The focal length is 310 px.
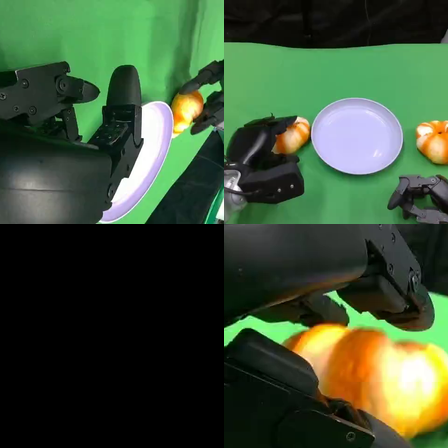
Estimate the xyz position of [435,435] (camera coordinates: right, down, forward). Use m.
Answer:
(0.056, 0.056, 0.164)

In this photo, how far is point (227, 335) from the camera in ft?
0.820

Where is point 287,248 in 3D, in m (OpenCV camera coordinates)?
(-0.010, -0.019, 0.070)

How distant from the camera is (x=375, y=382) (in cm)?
12.3

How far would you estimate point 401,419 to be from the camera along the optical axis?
12.5cm

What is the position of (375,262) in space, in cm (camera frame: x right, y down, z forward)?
(1.6, -2.9, 12.2)

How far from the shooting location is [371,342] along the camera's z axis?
0.132 metres

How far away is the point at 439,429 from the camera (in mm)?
170

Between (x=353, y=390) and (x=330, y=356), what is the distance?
0.021 metres

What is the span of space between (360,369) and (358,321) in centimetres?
19.5

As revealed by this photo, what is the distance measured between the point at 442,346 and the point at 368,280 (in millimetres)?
180

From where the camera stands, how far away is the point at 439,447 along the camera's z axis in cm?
15.5

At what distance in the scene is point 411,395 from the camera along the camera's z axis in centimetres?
13.0

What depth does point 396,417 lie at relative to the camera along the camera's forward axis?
0.404 feet

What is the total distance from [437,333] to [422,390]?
18.8cm

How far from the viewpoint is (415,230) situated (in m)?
0.765
